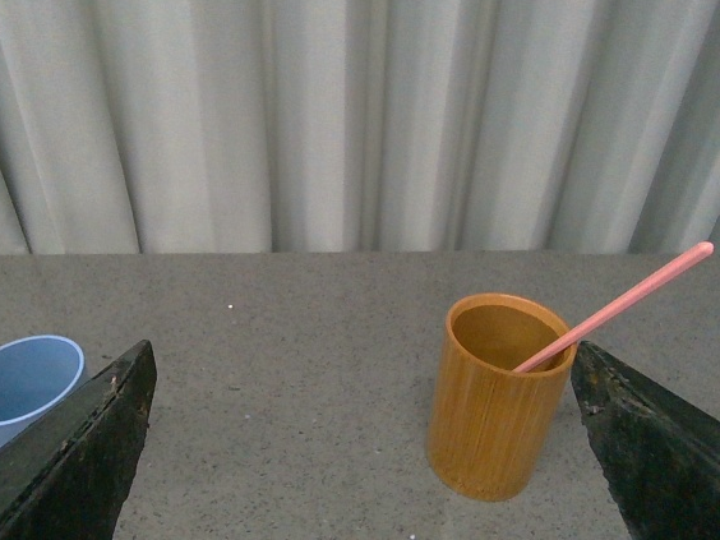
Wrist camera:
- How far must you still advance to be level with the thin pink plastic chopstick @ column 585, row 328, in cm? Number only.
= 17.1
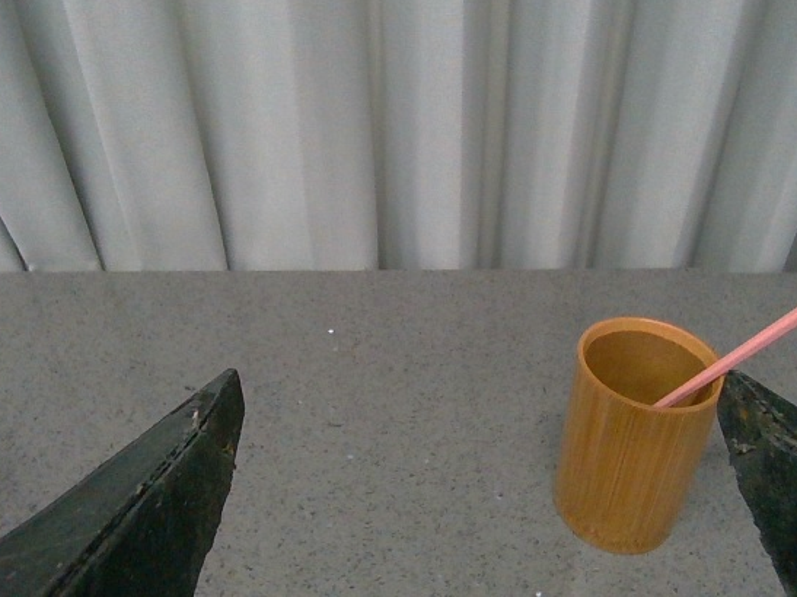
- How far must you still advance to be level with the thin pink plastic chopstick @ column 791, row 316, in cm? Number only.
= 16.2
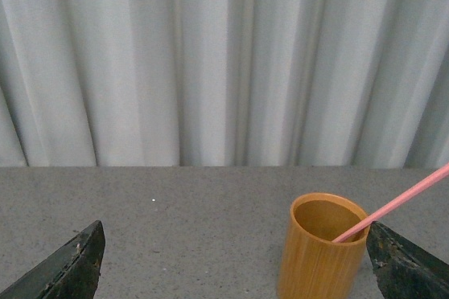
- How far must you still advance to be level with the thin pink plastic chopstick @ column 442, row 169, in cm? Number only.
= 15.6
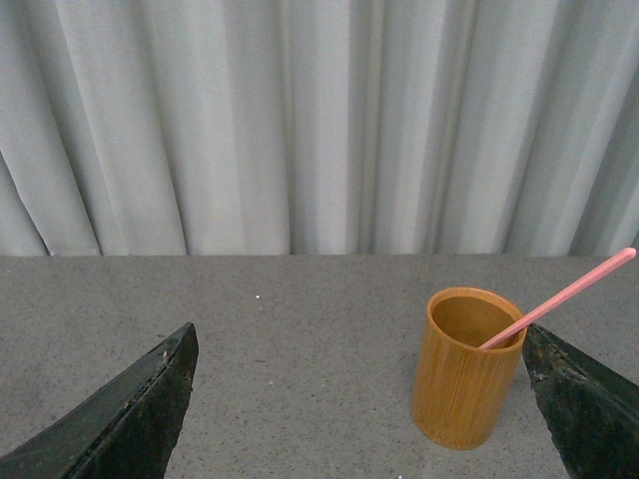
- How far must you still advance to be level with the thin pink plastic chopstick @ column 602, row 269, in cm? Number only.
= 15.7
